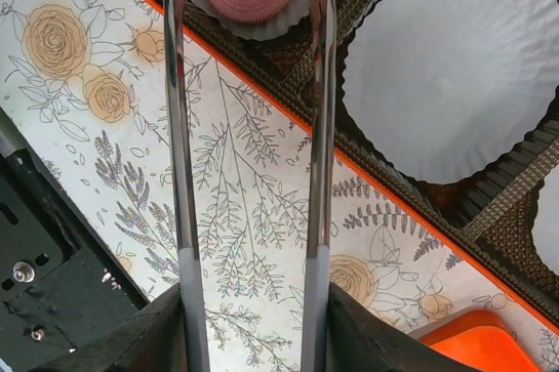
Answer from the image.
With the camera held level facing north, which way from centre lies the paper cup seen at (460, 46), east or west?
east

If someone blew on the paper cup from the side facing the middle of the photo, which way would it drift in the image, right or left?
right

